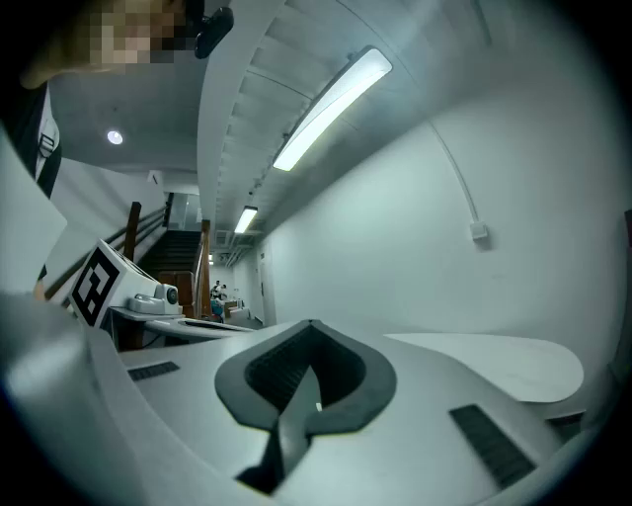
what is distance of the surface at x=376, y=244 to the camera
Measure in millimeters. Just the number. 1140
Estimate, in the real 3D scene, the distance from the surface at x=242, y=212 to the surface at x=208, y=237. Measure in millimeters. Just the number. 883
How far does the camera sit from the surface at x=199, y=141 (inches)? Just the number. 34.9
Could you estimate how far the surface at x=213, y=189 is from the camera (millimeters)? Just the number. 1582
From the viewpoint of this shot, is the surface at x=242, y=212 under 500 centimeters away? Yes
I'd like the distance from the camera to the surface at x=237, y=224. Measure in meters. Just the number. 2.528
